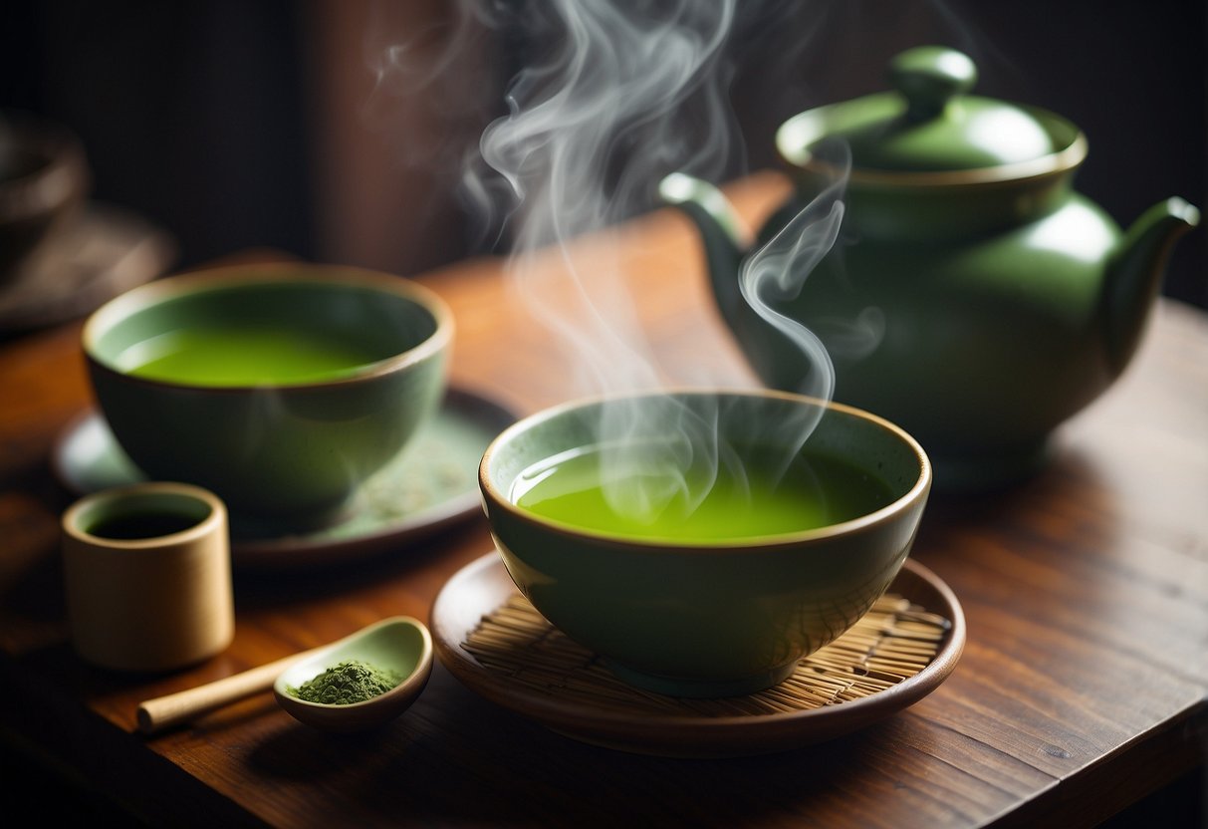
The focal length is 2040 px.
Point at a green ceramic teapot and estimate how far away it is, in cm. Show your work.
Position in the image: (942, 267)
Edge pixels: (674, 173), (1134, 347)
Size in the image = √((1134 - 674)² + (347 - 173)²) = 492 px
Actual size ≈ 16.7 cm
Depth = focal length × actual size / size in the image = 2040 × 16.7 / 492 = 69.2 cm
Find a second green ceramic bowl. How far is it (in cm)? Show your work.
Position in the image: (260, 415)
Edge pixels: (97, 398), (444, 373)
Size in the image = √((444 - 97)² + (398 - 373)²) = 348 px
Actual size ≈ 11.3 cm
Depth = focal length × actual size / size in the image = 2040 × 11.3 / 348 = 66.2 cm
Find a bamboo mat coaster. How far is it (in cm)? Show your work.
Position in the image: (806, 688)
Edge pixels: (480, 663), (929, 663)
Size in the image = 929 - 480 = 449 px
Actual size ≈ 12.7 cm
Depth = focal length × actual size / size in the image = 2040 × 12.7 / 449 = 57.7 cm
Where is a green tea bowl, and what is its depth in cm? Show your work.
Position in the image: (703, 527)
Edge pixels: (493, 531), (917, 527)
Size in the image = √((917 - 493)² + (531 - 527)²) = 424 px
Actual size ≈ 11.7 cm
Depth = focal length × actual size / size in the image = 2040 × 11.7 / 424 = 56.3 cm
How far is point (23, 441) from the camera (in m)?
0.764
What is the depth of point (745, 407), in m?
0.610
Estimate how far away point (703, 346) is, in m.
0.851
